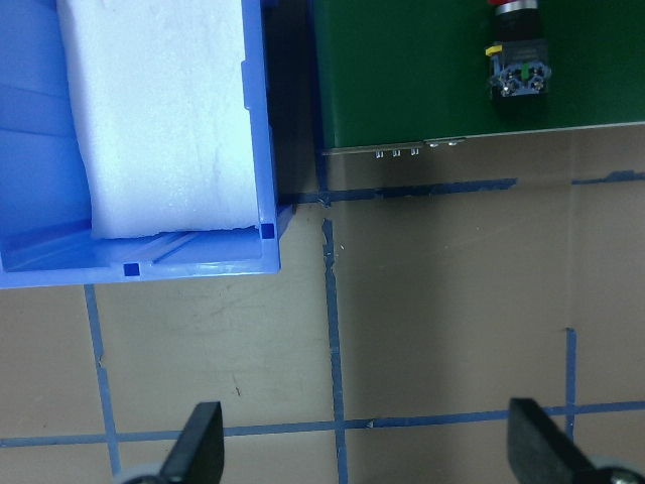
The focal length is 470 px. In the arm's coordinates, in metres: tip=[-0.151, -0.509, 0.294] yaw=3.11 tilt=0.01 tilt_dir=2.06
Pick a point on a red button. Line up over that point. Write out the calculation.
Red button: at (516, 61)
Where the gripper would land: (338, 264)
Offset right in the image ≈ 0.130 m
Offset up in the image ≈ 0.165 m
Image right, in the arm's axes = (cos(yaw), sin(yaw)) = (cos(3.11), sin(3.11)) = (-1.000, 0.032)
Image up, in the arm's axes = (-sin(yaw), cos(yaw)) = (-0.032, -1.000)
Move = offset right * image right + offset up * image up = 0.130 * (-1.000, 0.032) + 0.165 * (-0.032, -1.000) = (-0.135, -0.161) m
Goal = tip + move = (-0.151, -0.509) + (-0.135, -0.161) = (-0.286, -0.670) m
Length of the move = sqrt((-0.135)^2 + (-0.161)^2) = 0.210 m
Lined up before the move (within 0.02 m)? 0.210 >= 0.02, so no
